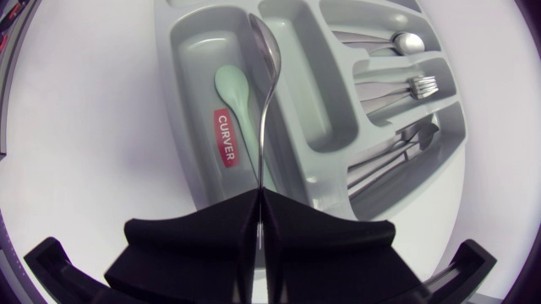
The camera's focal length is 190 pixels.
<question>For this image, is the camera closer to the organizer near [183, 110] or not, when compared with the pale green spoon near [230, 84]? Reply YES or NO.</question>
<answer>YES.</answer>
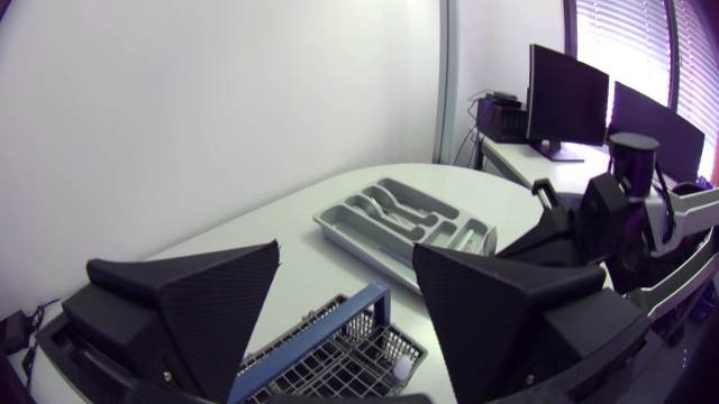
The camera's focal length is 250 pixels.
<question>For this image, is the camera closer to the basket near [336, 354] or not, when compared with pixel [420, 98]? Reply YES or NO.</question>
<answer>YES.</answer>
